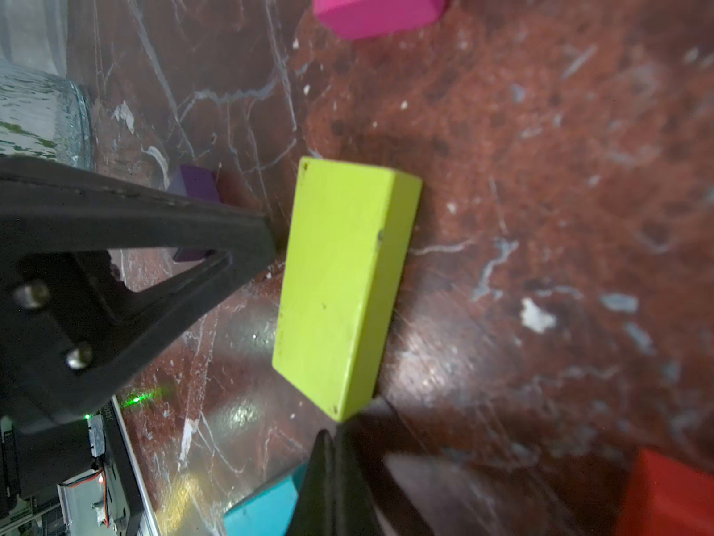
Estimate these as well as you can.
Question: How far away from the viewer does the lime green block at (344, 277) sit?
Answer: 7.2 centimeters

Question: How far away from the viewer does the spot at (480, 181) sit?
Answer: 6.8 centimeters

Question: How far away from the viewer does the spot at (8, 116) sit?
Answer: 26.2 centimeters

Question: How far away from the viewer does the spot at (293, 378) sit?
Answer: 8.6 centimeters

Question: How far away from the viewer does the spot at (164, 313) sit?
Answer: 9.1 centimeters

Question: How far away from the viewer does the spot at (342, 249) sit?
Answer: 7.2 centimeters

